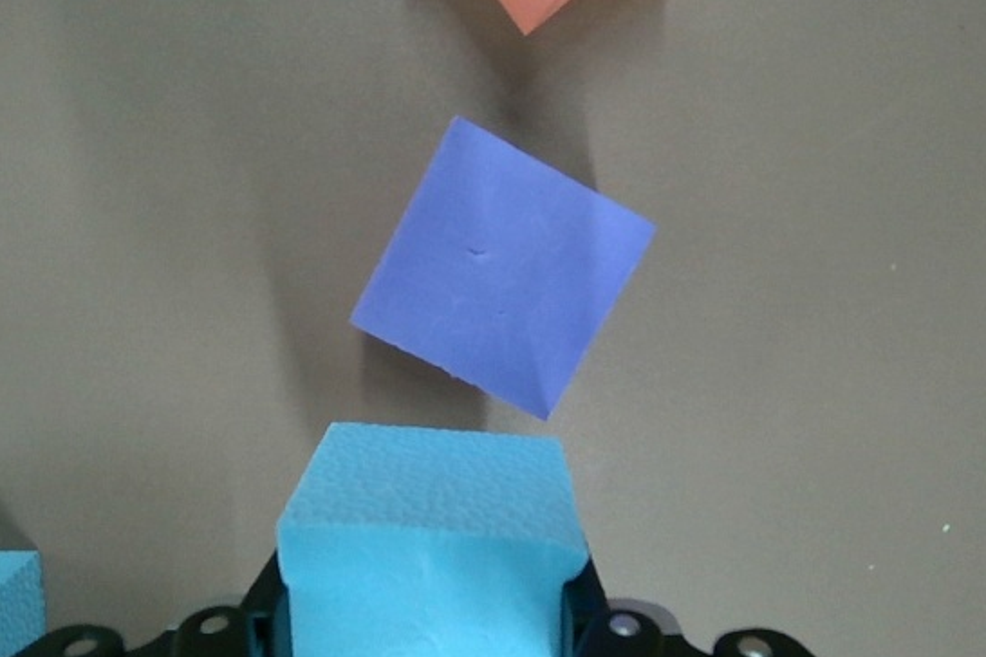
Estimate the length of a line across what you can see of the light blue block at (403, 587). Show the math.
True span ≈ 5.1 cm
Edges: (290, 585), (560, 592)
Span in pixels = sqrt((560 - 290)^2 + (592 - 585)^2) = 270 px
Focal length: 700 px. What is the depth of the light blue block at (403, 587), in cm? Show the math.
Depth = focal length * true span / span in pixels = 700 * 5.1 / 270 = 13.2 cm
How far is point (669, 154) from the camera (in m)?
0.238
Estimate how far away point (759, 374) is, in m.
0.257
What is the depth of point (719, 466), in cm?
26.4
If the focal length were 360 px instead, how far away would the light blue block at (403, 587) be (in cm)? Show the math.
Depth = focal length * true span / span in pixels = 360 * 5.1 / 270 = 6.8 cm
